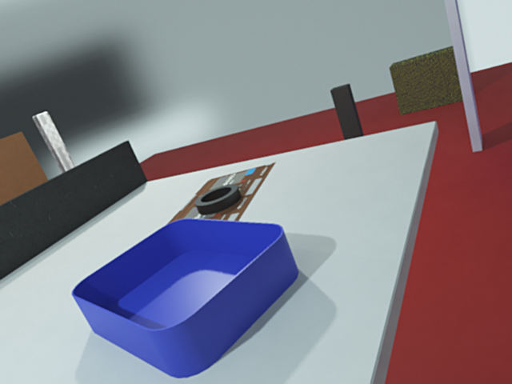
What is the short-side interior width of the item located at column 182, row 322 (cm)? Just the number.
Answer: 22
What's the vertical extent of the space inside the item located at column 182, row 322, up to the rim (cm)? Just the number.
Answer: 6
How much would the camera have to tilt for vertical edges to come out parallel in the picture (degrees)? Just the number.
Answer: 18
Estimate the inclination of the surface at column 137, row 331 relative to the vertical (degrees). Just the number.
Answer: 0
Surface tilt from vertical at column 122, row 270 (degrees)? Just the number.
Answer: 0
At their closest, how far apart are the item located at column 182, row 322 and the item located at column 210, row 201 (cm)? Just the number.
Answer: 16
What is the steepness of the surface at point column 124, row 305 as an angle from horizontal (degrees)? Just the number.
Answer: 0
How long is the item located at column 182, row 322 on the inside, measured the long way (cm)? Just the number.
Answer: 28
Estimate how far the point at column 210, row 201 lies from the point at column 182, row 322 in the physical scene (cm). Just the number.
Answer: 56
